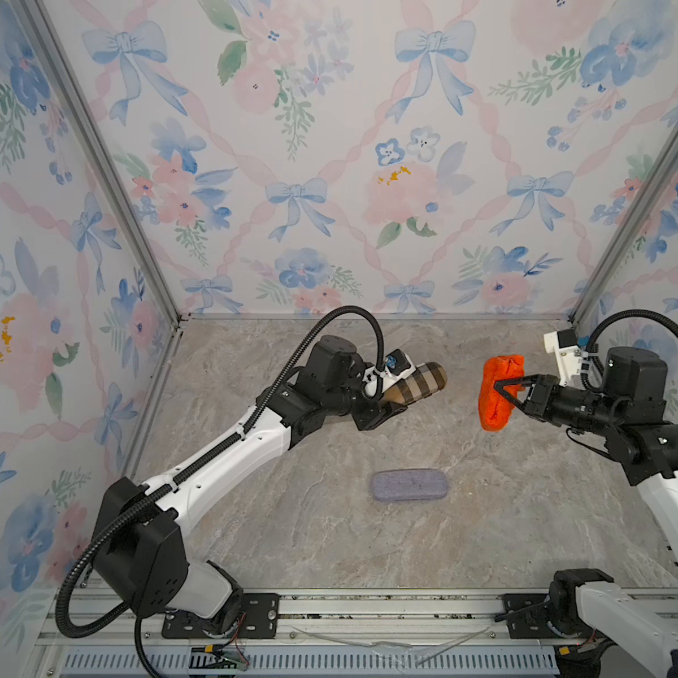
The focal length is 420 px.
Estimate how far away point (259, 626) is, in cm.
74.8
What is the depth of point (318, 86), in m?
0.821
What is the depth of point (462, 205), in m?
1.007
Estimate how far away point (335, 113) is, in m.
0.858
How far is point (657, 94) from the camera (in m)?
0.816
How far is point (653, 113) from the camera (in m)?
0.845
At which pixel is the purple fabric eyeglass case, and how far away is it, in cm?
(386, 485), 88.5 cm
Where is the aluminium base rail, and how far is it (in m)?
(453, 634), 0.747 m
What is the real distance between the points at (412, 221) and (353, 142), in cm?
23.6
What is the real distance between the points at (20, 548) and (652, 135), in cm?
141.5
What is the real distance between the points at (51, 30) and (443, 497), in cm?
112.4
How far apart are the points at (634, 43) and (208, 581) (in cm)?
114.2
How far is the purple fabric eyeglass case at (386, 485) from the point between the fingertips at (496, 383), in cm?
33.4
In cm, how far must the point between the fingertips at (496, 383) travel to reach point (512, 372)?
3.3
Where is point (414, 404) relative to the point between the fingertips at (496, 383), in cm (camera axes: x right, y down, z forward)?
-12.7, 4.1, 6.2
